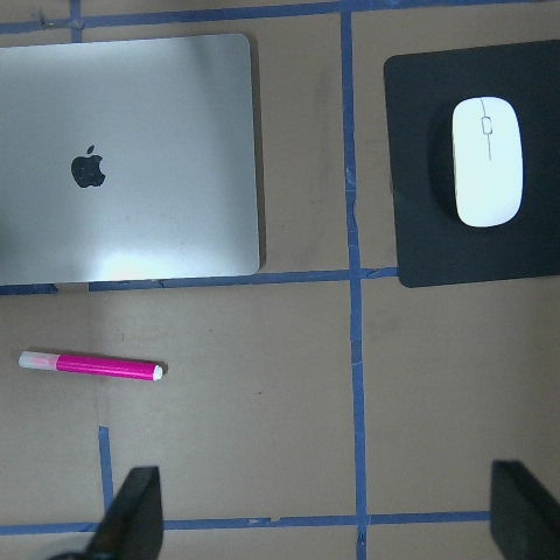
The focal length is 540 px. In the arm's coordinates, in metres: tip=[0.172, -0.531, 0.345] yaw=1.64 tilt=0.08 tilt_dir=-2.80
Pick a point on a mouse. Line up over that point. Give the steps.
Mouse: at (485, 134)
Spot straight below the gripper: (306, 333)
Gap right in the image: about 0.155 m
Gap up in the image: about 0.171 m
Image right, in the arm's axes = (cos(yaw), sin(yaw)) = (cos(1.64), sin(1.64)) = (-0.069, 0.998)
Image up, in the arm's axes = (-sin(yaw), cos(yaw)) = (-0.998, -0.069)
Move = gap right * image right + gap up * image up = 0.155 * (-0.069, 0.998) + 0.171 * (-0.998, -0.069) = (-0.181, 0.143) m
Target = tip + move = (0.172, -0.531) + (-0.181, 0.143) = (-0.009, -0.388) m
Length of the move = sqrt((-0.181)^2 + 0.143^2) = 0.231 m
Already lined up (within 0.02 m)? 0.231 >= 0.02, so no
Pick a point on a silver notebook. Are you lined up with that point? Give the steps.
Silver notebook: at (86, 162)
Spot straight below the gripper: (306, 333)
Gap right in the image: about -0.193 m
Gap up in the image: about 0.158 m
Image right, in the arm's axes = (cos(yaw), sin(yaw)) = (cos(1.64), sin(1.64)) = (-0.069, 0.998)
Image up, in the arm's axes = (-sin(yaw), cos(yaw)) = (-0.998, -0.069)
Move = gap right * image right + gap up * image up = -0.193 * (-0.069, 0.998) + 0.158 * (-0.998, -0.069) = (-0.144, -0.204) m
Target = tip + move = (0.172, -0.531) + (-0.144, -0.204) = (0.028, -0.735) m
Length of the move = sqrt((-0.144)^2 + (-0.204)^2) = 0.250 m
Lined up (within 0.02 m)? 0.250 >= 0.02, so no
